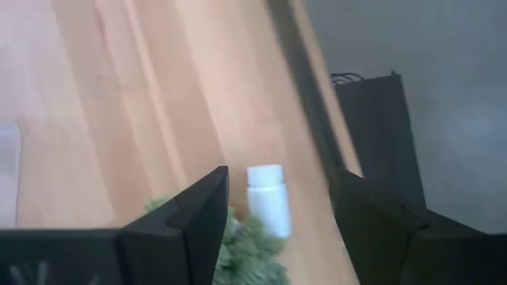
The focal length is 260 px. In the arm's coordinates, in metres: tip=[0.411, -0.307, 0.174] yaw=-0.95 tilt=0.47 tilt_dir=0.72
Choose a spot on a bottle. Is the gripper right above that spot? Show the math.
Bottle: at (266, 192)
Going straight down, the gripper lands at: (270, 175)
Error right in the picture ≈ -0.003 m
Error up in the picture ≈ -0.016 m
Picture right, in the arm's axes = (cos(yaw), sin(yaw)) = (cos(-0.95), sin(-0.95)) = (0.582, -0.813)
Picture up, in the arm's axes = (-sin(yaw), cos(yaw)) = (0.813, 0.582)
Move = error right * picture right + error up * picture up = -0.003 * (0.582, -0.813) + (-0.016) * (0.813, 0.582) = (-0.015, -0.007) m
Target = tip + move = (0.411, -0.307) + (-0.015, -0.007) = (0.396, -0.314) m
Distance to move = sqrt((-0.015)^2 + (-0.007)^2) = 0.017 m
Lined up (within 0.02 m)? 0.017 < 0.02, so yes
